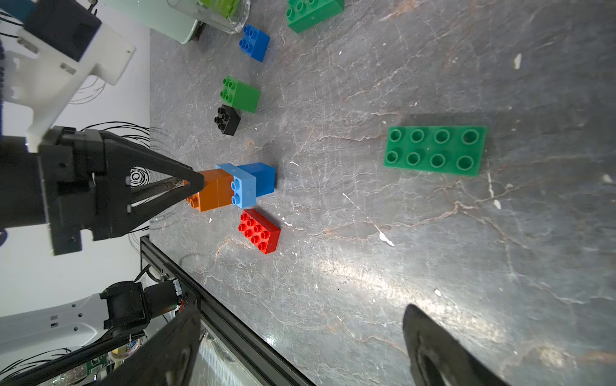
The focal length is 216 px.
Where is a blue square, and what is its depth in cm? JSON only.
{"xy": [255, 42], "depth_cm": 28.6}
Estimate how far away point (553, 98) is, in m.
0.134
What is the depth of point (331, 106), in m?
0.237
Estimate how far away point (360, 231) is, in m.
0.220
